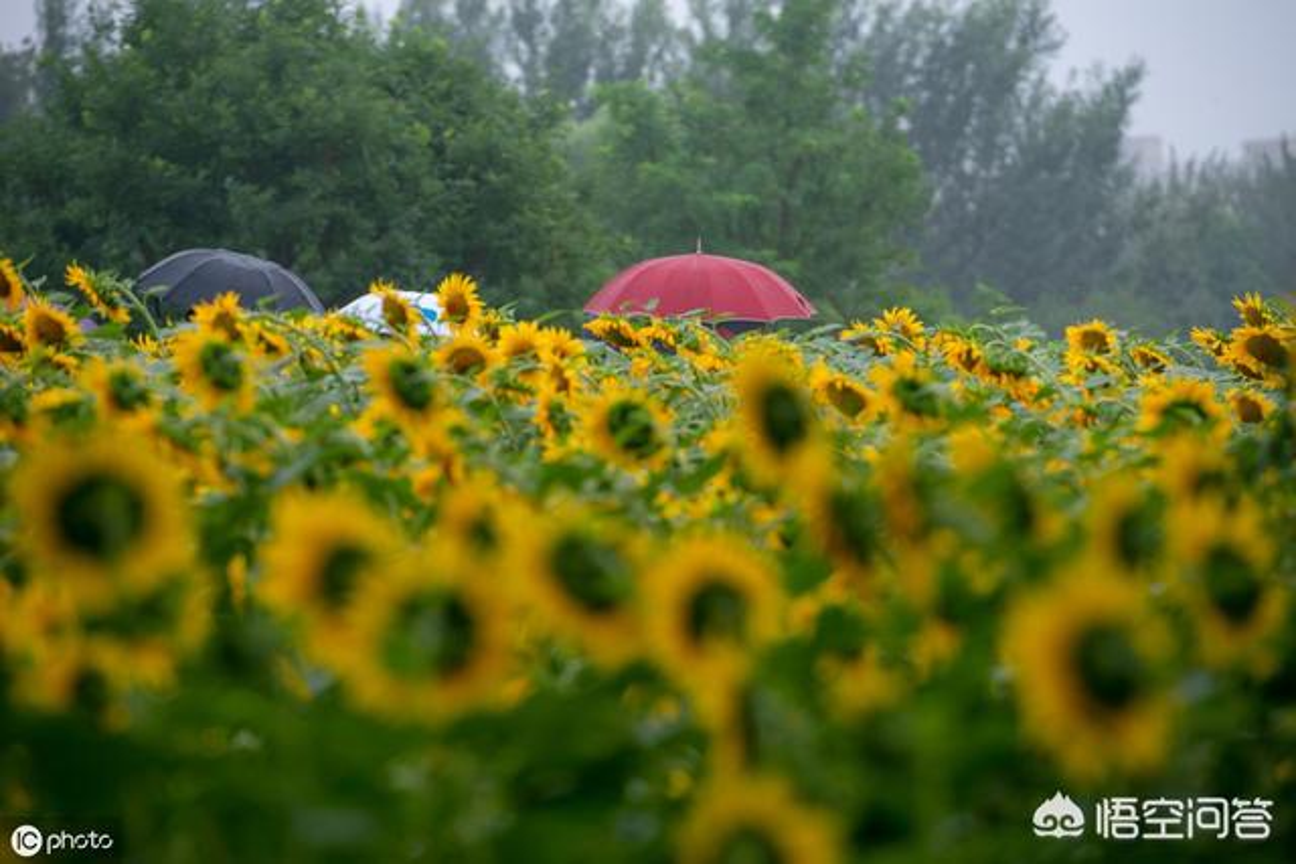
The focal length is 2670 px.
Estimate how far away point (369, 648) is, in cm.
272.6
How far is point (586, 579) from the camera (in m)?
2.827
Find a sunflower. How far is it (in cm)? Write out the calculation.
Location: (1090, 672)
Edges: (1062, 575), (1118, 771)
Apparent size = √((1118 − 1062)² + (771 − 575)²) = 204 px
True size ≈ 20.8 cm
Depth = focal length × true size / apparent size = 2670 × 20.8 / 204 = 272.2 cm
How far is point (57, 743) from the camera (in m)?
2.673
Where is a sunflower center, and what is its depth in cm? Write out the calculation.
Location: (100, 516)
Edges: (55, 508), (142, 523)
Apparent size = √((142 − 55)² + (523 − 508)²) = 88 px
True size ≈ 9.2 cm
Depth = focal length × true size / apparent size = 2670 × 9.2 / 88 = 279.1 cm
